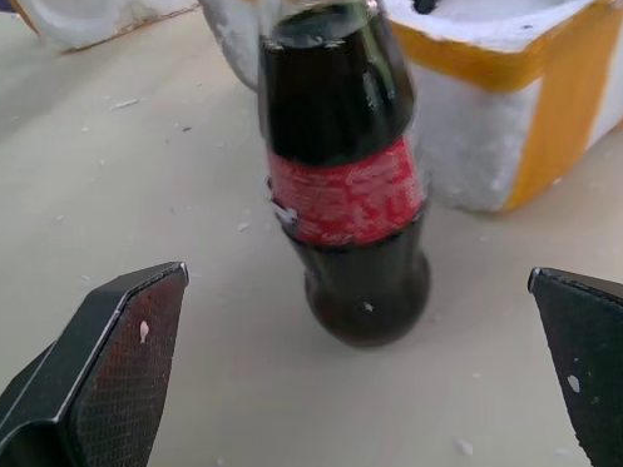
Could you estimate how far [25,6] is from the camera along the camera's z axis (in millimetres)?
433

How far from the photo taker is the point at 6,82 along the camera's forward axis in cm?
49.7

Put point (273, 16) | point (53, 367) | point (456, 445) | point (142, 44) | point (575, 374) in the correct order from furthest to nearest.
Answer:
point (142, 44) > point (456, 445) > point (273, 16) > point (575, 374) > point (53, 367)

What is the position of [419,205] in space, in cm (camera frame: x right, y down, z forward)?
(3.7, -0.9, 17.4)

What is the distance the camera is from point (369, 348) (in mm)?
222

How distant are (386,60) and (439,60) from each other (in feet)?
0.17

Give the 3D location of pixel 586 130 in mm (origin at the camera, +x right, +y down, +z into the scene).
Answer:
(129, -48, 241)

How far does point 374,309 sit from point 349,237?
5.3 cm

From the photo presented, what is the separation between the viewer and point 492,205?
0.793ft

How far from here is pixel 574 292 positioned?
88 mm

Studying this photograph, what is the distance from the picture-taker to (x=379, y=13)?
0.14 meters

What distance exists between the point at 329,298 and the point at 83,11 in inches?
15.96

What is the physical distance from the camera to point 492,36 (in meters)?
0.17

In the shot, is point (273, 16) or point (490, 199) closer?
point (273, 16)

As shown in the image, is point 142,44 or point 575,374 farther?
point 142,44

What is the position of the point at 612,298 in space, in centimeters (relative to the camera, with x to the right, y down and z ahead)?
(4.7, 1.0, 7.8)

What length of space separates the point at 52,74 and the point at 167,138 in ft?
0.70

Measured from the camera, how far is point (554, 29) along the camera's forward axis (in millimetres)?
171

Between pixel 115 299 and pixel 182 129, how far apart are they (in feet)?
1.03

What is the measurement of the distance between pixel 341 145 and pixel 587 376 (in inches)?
3.41

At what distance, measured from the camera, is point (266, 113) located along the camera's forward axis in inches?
5.83

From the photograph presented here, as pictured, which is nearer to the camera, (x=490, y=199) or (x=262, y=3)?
(x=262, y=3)

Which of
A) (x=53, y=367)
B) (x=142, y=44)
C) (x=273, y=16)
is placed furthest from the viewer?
(x=142, y=44)
